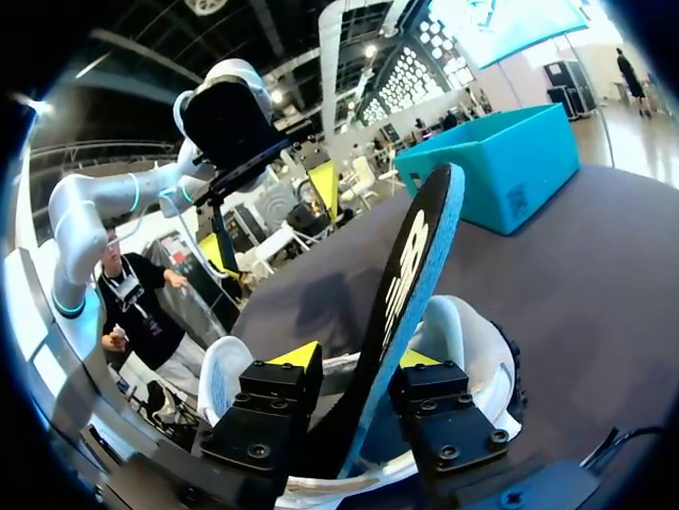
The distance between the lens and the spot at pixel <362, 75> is 224.6 in.
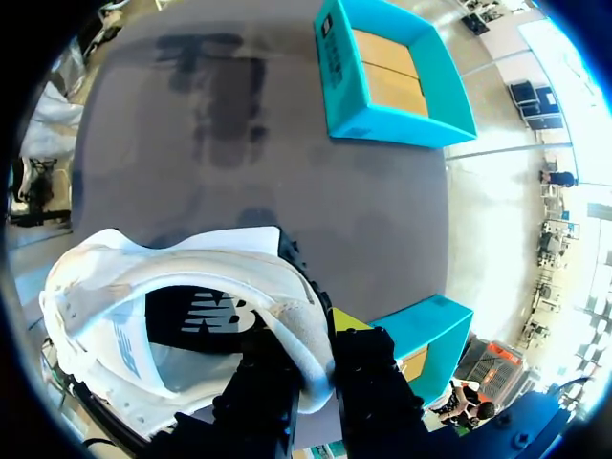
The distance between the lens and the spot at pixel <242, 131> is 11.9 in.
